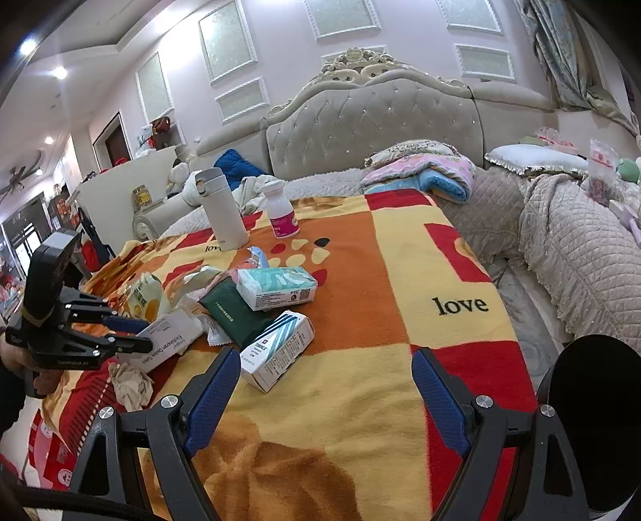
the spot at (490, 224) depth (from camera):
34.4 in
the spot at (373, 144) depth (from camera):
52.5 in
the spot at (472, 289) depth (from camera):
9.0 in
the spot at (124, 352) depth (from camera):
7.3 in
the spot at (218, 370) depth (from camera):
3.6 in
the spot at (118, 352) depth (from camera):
7.7 in
